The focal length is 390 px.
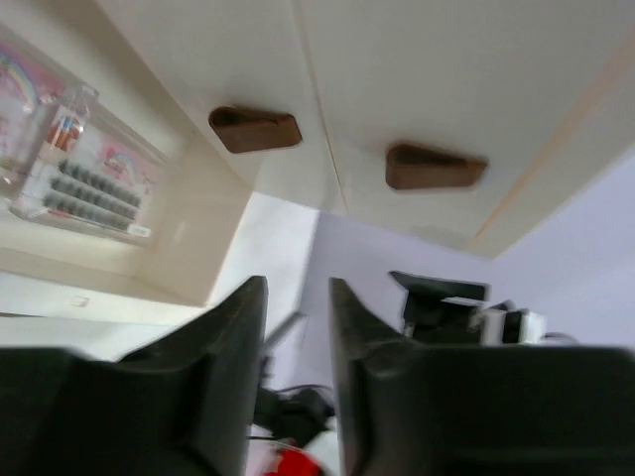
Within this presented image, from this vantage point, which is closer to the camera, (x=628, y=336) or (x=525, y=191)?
(x=525, y=191)

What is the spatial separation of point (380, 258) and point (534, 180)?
692 mm

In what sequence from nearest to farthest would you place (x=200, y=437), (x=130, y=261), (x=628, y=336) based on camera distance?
(x=200, y=437) < (x=130, y=261) < (x=628, y=336)

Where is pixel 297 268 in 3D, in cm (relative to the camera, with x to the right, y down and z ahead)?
(-2.5, 5.0, 74.6)

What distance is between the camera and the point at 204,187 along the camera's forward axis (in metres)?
0.30

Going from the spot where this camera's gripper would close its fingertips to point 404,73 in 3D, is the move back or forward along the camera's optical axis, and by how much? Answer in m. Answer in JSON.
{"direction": "back", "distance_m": 0.033}

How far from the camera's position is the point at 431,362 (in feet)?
0.11

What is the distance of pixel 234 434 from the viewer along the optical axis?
89mm

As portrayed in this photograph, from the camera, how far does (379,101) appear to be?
0.434ft

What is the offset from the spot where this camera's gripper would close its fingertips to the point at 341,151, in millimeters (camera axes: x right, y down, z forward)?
(20, -57, 24)

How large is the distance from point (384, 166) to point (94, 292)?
0.14 m

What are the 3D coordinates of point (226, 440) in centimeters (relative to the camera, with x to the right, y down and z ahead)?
(-1.8, 4.2, 8.1)

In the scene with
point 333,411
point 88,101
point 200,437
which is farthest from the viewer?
point 333,411

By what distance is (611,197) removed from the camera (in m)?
0.67

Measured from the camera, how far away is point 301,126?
164 millimetres

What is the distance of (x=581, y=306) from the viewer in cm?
71.0

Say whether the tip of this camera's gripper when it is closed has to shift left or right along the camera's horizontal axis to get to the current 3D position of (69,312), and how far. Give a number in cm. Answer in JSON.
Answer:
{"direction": "left", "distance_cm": 9.5}

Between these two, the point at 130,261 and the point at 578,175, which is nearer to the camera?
the point at 578,175

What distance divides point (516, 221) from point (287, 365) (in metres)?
0.78

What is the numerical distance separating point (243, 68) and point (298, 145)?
0.158ft

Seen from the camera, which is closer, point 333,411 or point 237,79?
point 237,79

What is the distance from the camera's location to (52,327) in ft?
0.81

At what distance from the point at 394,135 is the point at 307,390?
57.4 centimetres

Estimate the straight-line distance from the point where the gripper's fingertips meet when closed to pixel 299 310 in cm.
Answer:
77.5

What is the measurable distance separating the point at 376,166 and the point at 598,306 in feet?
2.42

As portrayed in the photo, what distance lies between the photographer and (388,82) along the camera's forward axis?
4.81 inches

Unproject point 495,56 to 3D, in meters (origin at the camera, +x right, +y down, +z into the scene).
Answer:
(0.048, -0.048, 0.100)
